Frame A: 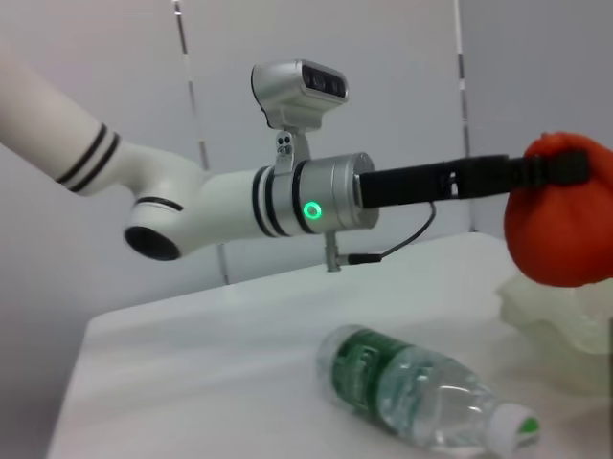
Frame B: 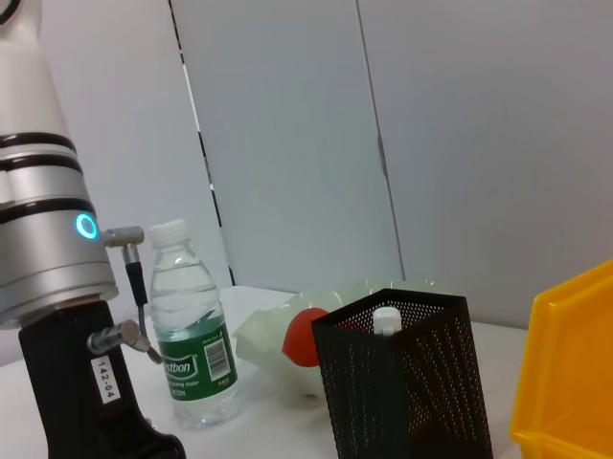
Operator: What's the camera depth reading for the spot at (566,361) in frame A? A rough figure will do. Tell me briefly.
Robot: Depth: 413 mm.
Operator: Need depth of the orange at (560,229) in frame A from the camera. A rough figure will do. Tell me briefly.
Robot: Roughly 355 mm.
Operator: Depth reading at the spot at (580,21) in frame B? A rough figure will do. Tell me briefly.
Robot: 473 mm.
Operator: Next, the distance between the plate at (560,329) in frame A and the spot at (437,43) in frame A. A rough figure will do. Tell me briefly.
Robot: 545 mm or so.
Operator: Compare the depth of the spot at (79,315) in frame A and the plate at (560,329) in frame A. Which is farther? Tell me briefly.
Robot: The spot at (79,315) in frame A, it's more distant.
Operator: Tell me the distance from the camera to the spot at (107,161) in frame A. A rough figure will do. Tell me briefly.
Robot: It's roughly 488 mm from the lens.
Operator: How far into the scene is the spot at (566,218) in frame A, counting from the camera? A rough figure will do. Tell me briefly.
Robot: I'd say 356 mm.
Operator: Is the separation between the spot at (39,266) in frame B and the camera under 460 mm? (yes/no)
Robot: yes
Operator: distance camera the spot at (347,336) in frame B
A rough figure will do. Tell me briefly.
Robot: Looks like 344 mm.
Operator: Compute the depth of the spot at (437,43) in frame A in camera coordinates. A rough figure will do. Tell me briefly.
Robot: It's 893 mm away.
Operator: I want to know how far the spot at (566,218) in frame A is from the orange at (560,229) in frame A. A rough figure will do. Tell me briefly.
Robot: Roughly 8 mm.
